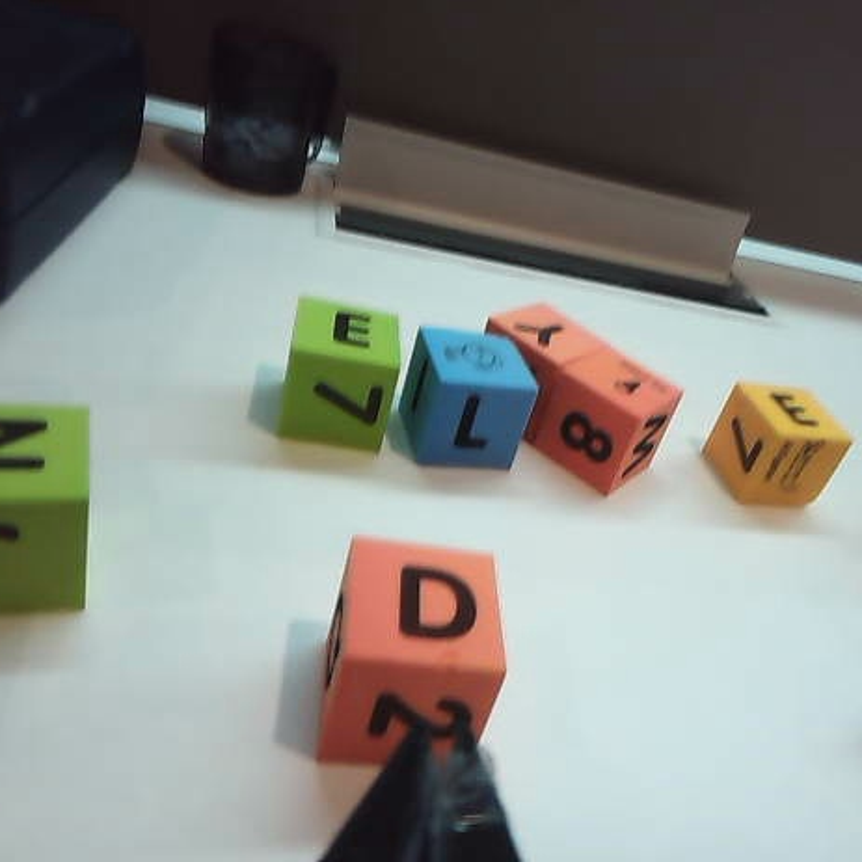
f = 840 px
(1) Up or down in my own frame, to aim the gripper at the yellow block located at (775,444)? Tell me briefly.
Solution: It's down in the gripper's frame.
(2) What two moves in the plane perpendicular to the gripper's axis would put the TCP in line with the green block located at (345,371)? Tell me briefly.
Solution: You'd move 7.4cm left and 8.8cm down.
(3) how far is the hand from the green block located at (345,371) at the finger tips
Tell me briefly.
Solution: About 30.3cm straight-line.
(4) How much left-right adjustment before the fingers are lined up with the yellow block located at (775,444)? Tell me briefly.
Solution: It's 14.0cm right.
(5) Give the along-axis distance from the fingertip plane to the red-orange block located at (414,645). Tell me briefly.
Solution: Something like 12.5cm.
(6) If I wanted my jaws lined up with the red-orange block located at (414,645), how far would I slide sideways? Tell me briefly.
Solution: About 2.5cm left, I think.
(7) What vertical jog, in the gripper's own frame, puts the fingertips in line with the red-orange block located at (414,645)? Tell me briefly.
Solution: Move the gripper 10.4cm down.
